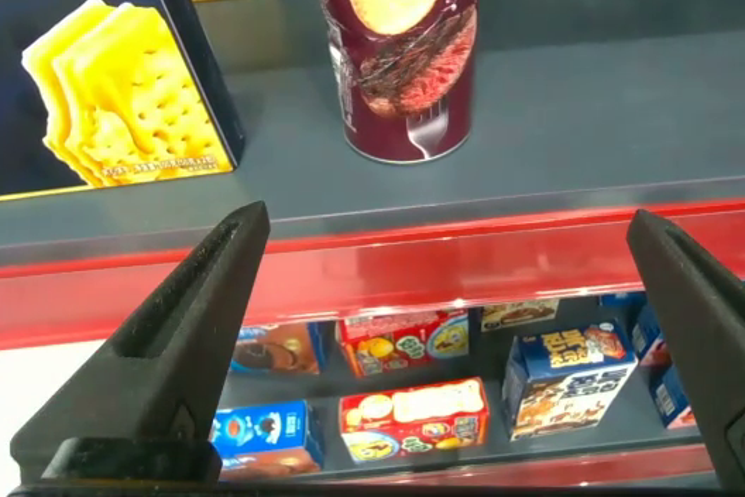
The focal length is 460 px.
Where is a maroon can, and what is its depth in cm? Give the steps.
Position in the image: (400, 74)
Opposite edges: (336, 76), (473, 76)
Size in pixels = 473 − 336 = 137 px
Physical size ≈ 5.9 cm
Distance = focal length × physical size ÷ size in pixels = 460 × 5.9 ÷ 137 = 19.8 cm
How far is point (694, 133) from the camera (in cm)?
22.2
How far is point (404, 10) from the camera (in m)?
0.164
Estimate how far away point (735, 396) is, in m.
0.082
